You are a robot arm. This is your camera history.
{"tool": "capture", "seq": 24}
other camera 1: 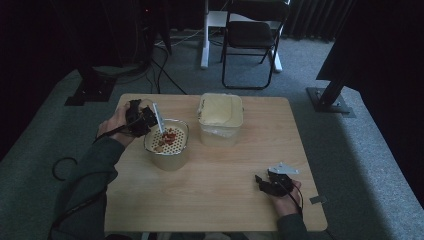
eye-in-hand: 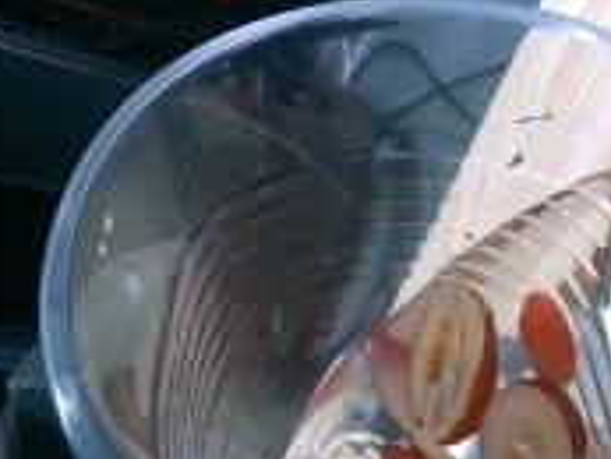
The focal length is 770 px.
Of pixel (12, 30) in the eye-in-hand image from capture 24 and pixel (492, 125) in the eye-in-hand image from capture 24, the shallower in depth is pixel (492, 125) in the eye-in-hand image from capture 24.
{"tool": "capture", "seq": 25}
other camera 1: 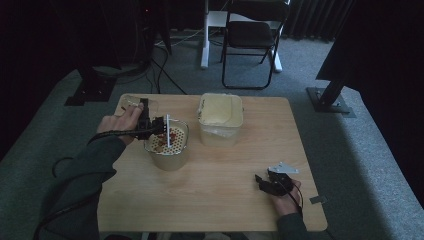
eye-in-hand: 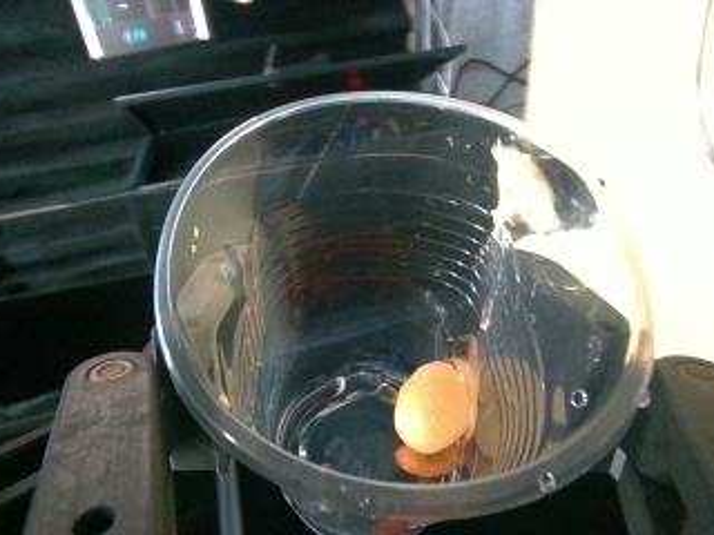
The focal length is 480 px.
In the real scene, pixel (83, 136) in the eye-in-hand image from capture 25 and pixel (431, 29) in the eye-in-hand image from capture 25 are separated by 143 cm, point to point.
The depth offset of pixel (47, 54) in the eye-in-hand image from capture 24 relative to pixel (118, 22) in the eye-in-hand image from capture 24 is -67 cm.
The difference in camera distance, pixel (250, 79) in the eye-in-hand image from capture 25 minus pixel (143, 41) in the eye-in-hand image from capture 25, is -23 cm.
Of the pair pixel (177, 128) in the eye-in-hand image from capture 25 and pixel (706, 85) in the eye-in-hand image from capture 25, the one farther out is pixel (177, 128) in the eye-in-hand image from capture 25.
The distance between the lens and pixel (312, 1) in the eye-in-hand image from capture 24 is 150 cm.
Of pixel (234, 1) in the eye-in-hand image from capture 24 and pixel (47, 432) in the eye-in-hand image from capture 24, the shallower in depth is pixel (47, 432) in the eye-in-hand image from capture 24.
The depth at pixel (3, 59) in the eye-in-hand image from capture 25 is 168 cm.
